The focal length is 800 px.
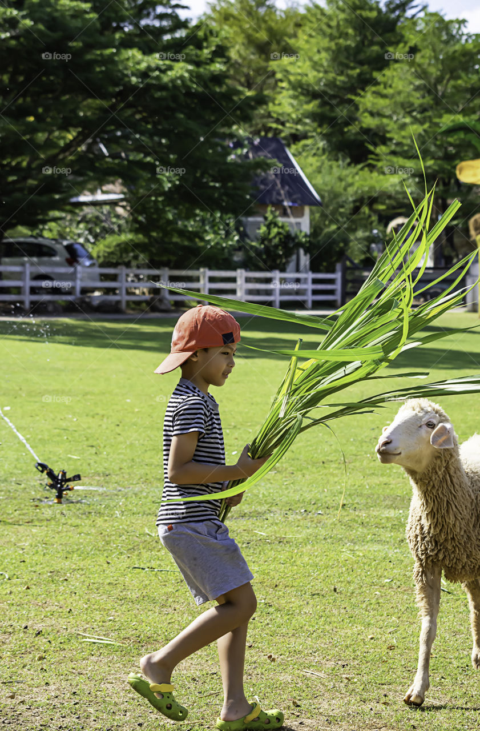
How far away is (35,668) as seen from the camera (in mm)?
3324

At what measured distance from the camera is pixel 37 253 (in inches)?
969

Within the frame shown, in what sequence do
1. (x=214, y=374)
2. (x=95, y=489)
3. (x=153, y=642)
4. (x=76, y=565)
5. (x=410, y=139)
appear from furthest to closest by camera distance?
(x=410, y=139)
(x=95, y=489)
(x=76, y=565)
(x=153, y=642)
(x=214, y=374)

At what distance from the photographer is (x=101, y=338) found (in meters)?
17.9

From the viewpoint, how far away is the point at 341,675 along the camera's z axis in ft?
10.9

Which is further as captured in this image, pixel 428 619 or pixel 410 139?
pixel 410 139

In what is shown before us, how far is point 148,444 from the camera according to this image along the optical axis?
8000 millimetres

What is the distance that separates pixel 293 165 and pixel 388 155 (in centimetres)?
519

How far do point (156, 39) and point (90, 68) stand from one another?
380 centimetres

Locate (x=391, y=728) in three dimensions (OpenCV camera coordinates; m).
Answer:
(0.56, 1.33, 2.93)

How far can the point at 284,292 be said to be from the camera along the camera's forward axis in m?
30.3

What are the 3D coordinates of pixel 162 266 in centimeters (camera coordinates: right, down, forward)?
(-271, -346, 2803)

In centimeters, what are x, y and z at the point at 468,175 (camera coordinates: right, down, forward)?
(194, -160, 675)

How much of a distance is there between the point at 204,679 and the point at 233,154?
24221 mm

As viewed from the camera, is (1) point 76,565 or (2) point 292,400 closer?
(2) point 292,400

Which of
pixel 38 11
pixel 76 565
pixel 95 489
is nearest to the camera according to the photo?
pixel 76 565

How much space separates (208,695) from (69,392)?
26.6 ft

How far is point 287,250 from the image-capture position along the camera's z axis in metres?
30.7

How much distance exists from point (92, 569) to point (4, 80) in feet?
67.9

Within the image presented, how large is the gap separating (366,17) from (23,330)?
107ft

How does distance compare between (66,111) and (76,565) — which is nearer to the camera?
(76,565)

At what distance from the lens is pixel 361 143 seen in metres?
43.5

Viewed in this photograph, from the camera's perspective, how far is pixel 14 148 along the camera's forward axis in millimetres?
21234
